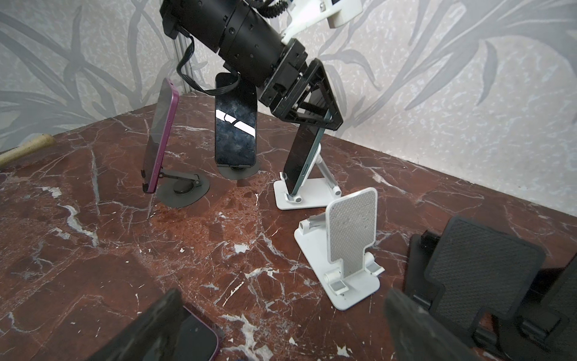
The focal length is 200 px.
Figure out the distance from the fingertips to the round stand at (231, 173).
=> Approximately 0.323 m
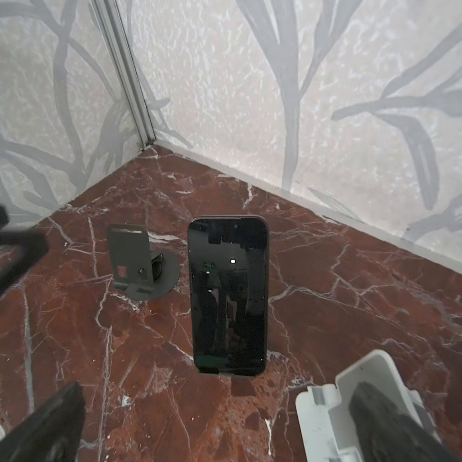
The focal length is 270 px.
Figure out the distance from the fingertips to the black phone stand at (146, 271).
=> Approximately 0.261 m
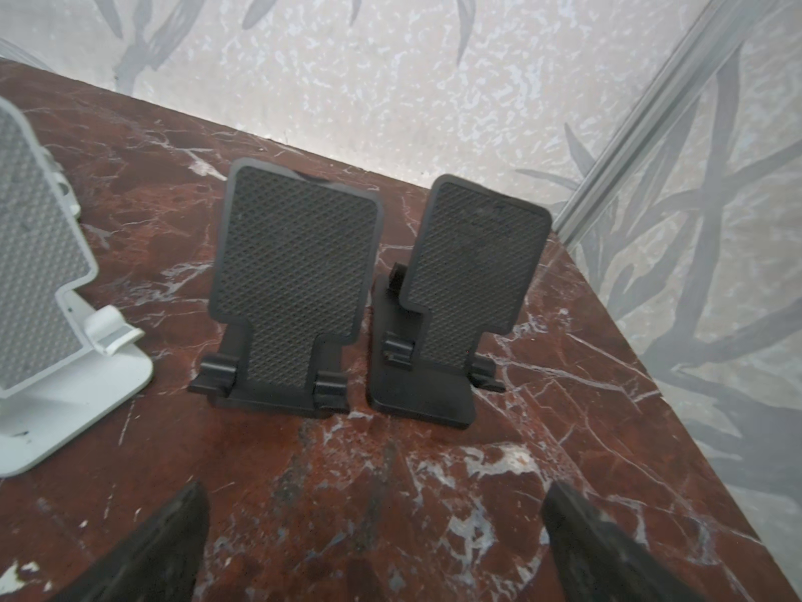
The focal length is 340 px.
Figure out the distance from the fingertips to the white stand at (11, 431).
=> Approximately 0.153 m
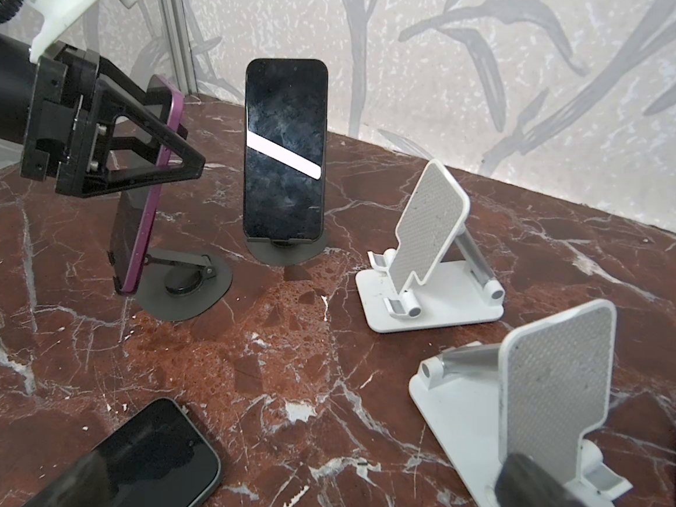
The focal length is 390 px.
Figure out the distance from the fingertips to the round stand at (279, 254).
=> Approximately 0.297 m
